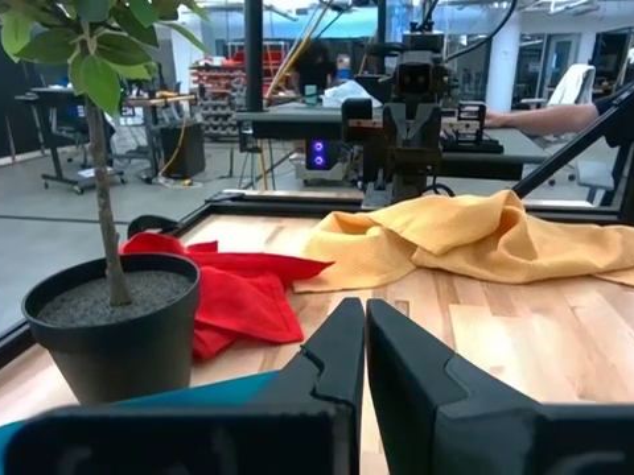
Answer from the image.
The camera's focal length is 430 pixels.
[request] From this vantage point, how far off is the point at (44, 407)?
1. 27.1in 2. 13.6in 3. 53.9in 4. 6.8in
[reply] 2.
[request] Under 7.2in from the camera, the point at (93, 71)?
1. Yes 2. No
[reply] 2.
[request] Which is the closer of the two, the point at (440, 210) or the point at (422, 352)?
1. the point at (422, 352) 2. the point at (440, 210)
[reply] 1.
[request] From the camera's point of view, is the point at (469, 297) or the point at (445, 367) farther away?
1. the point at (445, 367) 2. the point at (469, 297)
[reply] 2.
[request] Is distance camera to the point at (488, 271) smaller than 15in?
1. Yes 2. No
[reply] 2.
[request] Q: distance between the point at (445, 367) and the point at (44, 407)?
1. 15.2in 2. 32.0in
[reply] 1.
